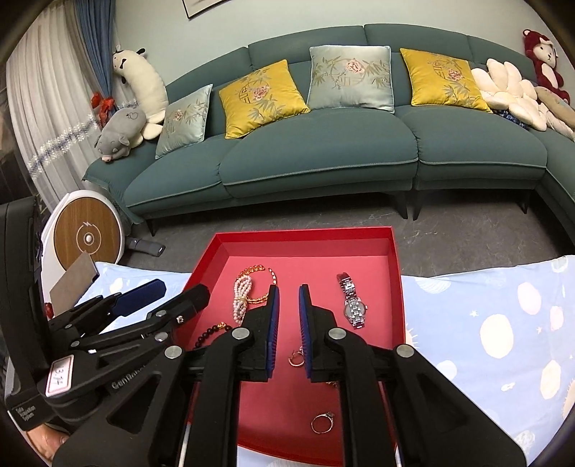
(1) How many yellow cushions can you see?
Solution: Two
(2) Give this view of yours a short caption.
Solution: Jewelry in a tray near a sofa
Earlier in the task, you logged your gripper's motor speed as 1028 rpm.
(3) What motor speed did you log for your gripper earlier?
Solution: I logged a motor speed of 1028 rpm.
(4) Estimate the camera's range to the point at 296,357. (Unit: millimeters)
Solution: 199 millimeters
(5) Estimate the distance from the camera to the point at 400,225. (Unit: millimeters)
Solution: 813 millimeters
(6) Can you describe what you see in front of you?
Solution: My black gripper is over a red tray holding a watch, bracelets and rings on a polka-dot tablecloth, with a green sofa with cushions and plush toys behind it.
